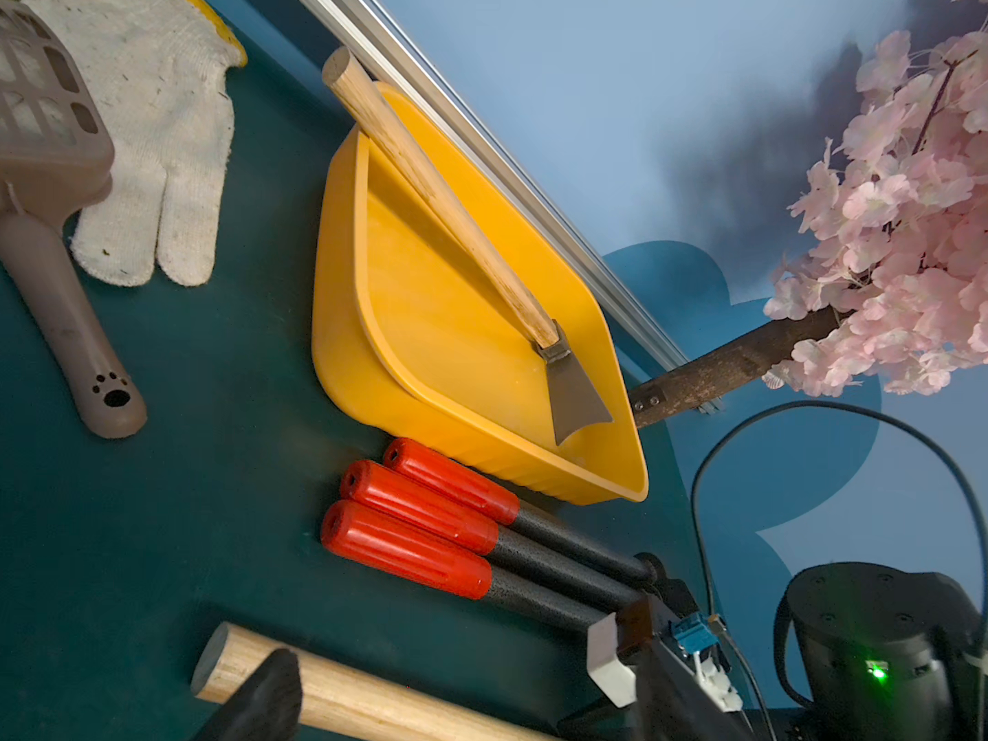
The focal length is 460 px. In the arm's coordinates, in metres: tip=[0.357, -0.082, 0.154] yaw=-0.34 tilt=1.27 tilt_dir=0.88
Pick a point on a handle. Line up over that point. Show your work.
Handle: at (345, 77)
Going straight down, the gripper lands at: (196, 698)
Error right in the picture ≈ -0.046 m (measured parallel to the ground, though from here the point appears right of the landing spot)
Error up in the picture ≈ 0.247 m
Picture right, in the arm's axes = (cos(yaw), sin(yaw)) = (cos(-0.34), sin(-0.34)) = (0.943, -0.333)
Picture up, in the arm's axes = (-sin(yaw), cos(yaw)) = (0.333, 0.943)
Move = error right · picture right + error up · picture up = -0.046 · (0.943, -0.333) + 0.247 · (0.333, 0.943) = (0.039, 0.248) m
New position = tip + move = (0.357, -0.082) + (0.039, 0.248) = (0.396, 0.166) m
Distance to move = √(0.039² + 0.248²) = 0.251 m
Lined up before the move (within 0.02 m)? 0.251 ≥ 0.02, so no
